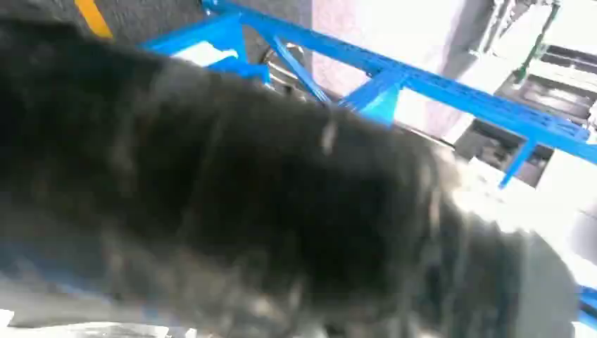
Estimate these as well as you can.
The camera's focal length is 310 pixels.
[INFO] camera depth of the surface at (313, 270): 0.071 m
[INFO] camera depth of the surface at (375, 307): 0.070 m
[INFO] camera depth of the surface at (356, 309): 0.070 m
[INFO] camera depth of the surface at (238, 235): 0.071 m
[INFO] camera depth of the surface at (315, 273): 0.071 m
